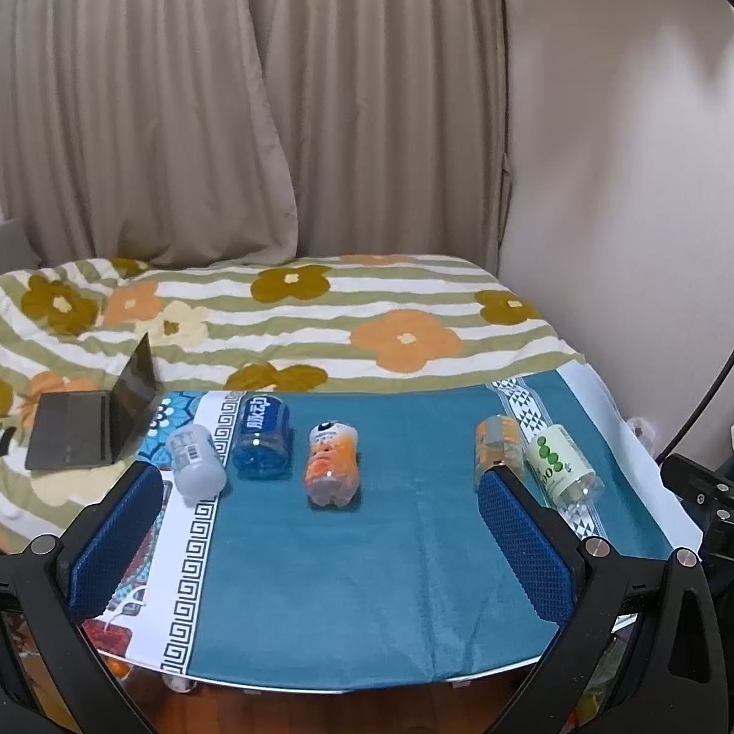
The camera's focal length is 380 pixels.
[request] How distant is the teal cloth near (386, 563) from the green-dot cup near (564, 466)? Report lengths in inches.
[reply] 8.8 in
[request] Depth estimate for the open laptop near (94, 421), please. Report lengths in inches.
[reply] 29.9 in
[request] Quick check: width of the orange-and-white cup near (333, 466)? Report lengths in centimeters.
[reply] 5.5 cm
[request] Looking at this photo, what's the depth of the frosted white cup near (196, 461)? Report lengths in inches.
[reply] 14.7 in
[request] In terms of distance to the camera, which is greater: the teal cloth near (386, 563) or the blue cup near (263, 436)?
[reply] the blue cup
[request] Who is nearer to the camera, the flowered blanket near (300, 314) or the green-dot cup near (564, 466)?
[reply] the green-dot cup
